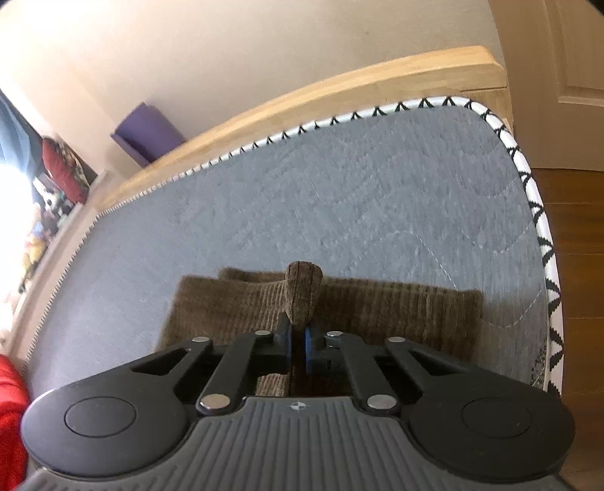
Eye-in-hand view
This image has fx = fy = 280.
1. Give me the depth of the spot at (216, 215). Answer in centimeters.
44.7 centimeters
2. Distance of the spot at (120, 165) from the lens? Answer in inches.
48.2 inches
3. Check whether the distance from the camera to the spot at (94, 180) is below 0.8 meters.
no
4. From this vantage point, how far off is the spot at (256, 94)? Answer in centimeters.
83.7 centimeters
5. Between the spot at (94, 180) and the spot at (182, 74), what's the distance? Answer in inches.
29.4 inches
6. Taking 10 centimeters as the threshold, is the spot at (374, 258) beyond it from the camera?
yes
